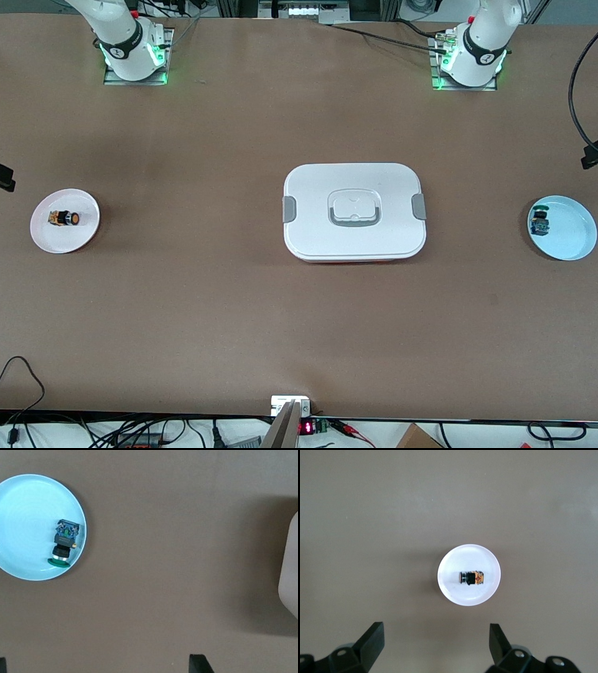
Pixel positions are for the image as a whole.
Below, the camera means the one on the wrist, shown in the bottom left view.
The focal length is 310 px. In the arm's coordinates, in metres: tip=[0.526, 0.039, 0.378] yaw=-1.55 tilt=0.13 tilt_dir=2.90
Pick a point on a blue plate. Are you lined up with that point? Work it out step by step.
Blue plate: at (13, 525)
Going straight down, the gripper lands at: (121, 532)
Error right in the image ≈ -0.189 m
Error up in the image ≈ 0.017 m
Image right, in the arm's axes = (cos(yaw), sin(yaw)) = (cos(-1.55), sin(-1.55)) = (0.021, -1.000)
Image up, in the arm's axes = (-sin(yaw), cos(yaw)) = (1.000, 0.021)
Move = error right * image right + error up * image up = -0.189 * (0.021, -1.000) + 0.017 * (1.000, 0.021) = (0.013, 0.189) m
Goal = tip + move = (0.526, 0.039) + (0.013, 0.189) = (0.539, 0.228) m
Distance to move = sqrt(0.013^2 + 0.189^2) = 0.189 m
Lined up (within 0.02 m)? 0.189 >= 0.02, so no
